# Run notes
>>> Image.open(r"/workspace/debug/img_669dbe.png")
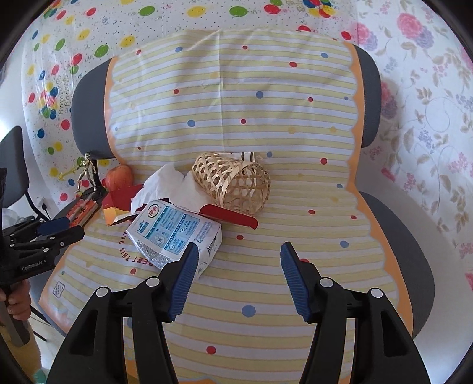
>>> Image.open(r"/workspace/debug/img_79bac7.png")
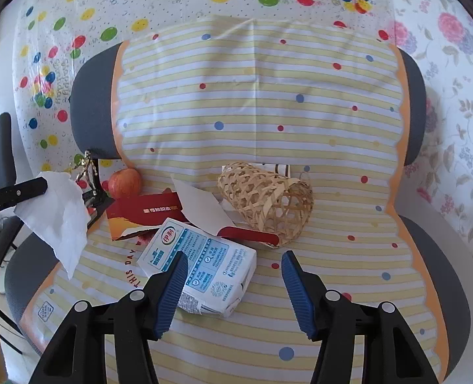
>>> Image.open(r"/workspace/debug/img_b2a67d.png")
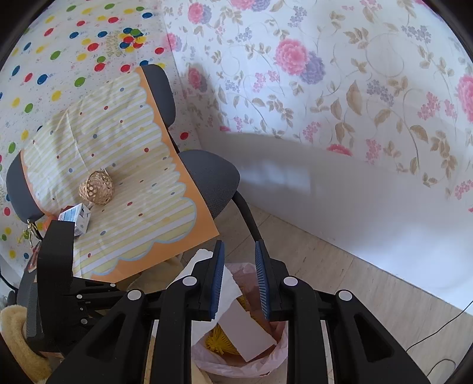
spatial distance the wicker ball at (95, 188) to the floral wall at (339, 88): 0.668 m.
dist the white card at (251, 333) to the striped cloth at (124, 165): 0.617 m.
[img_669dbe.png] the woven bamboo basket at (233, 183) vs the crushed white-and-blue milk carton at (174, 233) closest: The crushed white-and-blue milk carton.
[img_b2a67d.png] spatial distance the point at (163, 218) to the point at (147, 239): 0.048 m.
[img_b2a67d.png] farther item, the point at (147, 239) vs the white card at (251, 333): The white card at (251, 333).
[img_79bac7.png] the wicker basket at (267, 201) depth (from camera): 0.217 m.
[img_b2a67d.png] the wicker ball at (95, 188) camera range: 0.370 m.
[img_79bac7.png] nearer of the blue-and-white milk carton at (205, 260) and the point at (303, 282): The point at (303, 282).
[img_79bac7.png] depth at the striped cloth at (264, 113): 0.298 m.
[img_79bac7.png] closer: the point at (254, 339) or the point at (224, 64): The point at (254, 339).
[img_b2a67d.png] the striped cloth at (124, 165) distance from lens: 0.502 m.
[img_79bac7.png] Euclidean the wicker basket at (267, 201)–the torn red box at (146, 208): 0.166 m.
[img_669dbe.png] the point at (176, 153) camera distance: 0.350 m.
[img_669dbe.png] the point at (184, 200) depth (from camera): 0.241 m.
